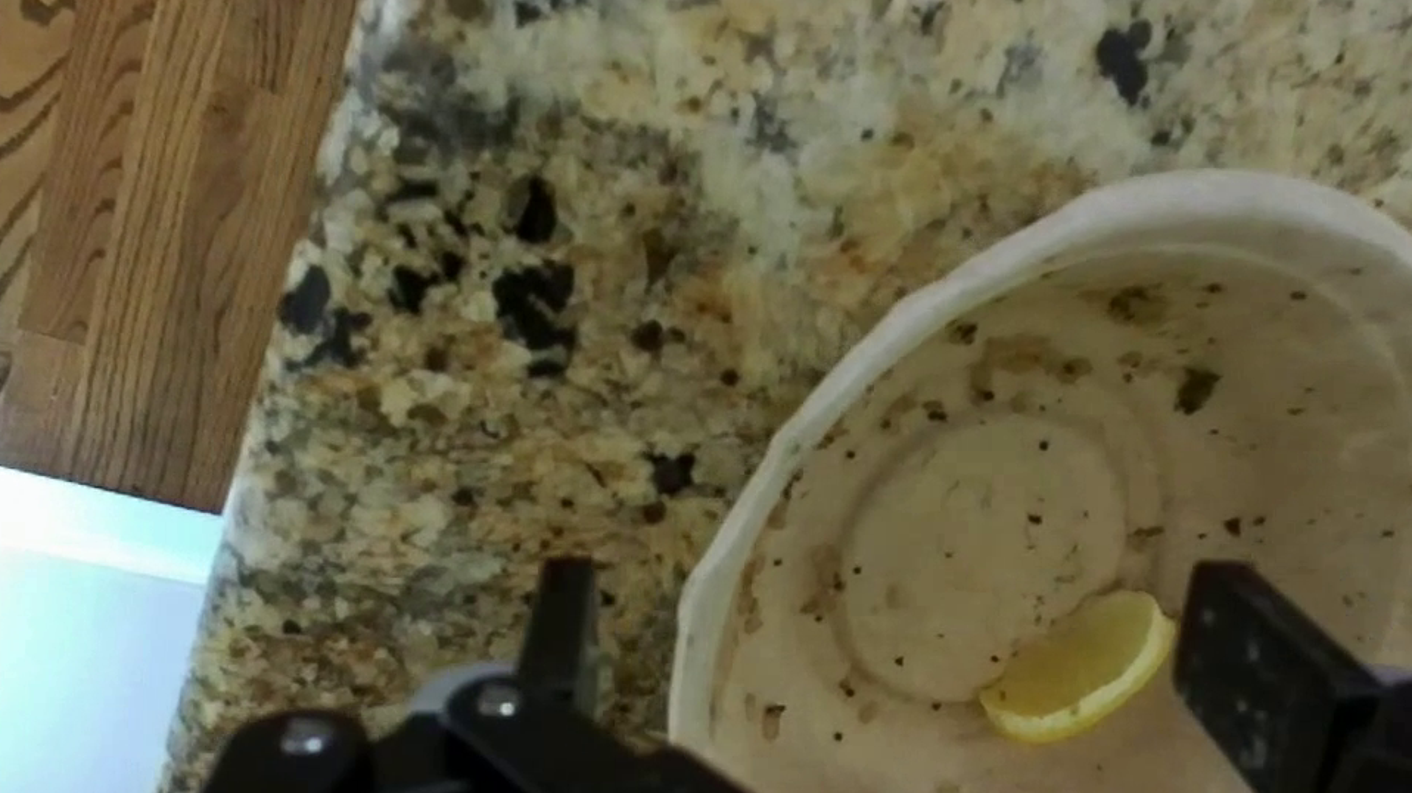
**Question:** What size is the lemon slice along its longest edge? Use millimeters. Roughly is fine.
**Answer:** 53 millimetres.

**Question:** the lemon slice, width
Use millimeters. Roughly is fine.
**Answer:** 26 millimetres.

